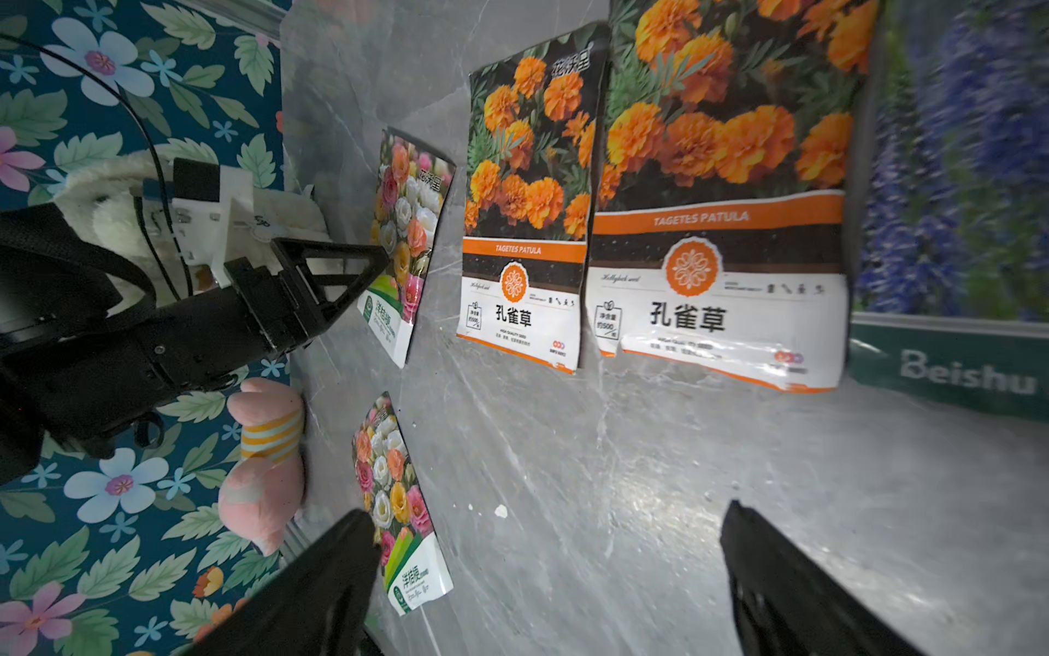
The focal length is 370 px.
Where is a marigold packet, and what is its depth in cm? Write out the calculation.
Pixel: (715, 281)
Endpoints: (602, 173), (843, 196)
Span in the image = √((843 - 602)² + (196 - 173)²) = 242 px
Actual span ≈ 10.2 cm
Distance = focal length × actual span / span in the image = 370 × 10.2 / 242 = 15.6 cm
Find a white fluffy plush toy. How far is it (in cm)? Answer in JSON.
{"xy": [107, 189], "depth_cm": 29.1}
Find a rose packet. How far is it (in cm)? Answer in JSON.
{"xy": [413, 570], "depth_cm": 34.0}
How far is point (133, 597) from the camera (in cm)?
51.2
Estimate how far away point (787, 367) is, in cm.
14.4
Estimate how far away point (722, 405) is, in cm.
16.1
